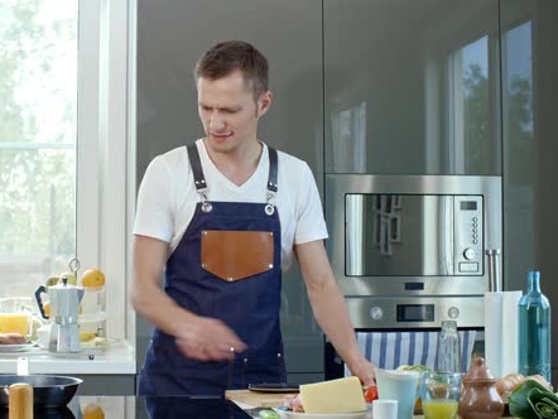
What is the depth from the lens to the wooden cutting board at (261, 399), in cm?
254.9
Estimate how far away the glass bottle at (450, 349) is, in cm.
237.7
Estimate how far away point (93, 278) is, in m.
4.29
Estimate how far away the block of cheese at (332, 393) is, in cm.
220.1
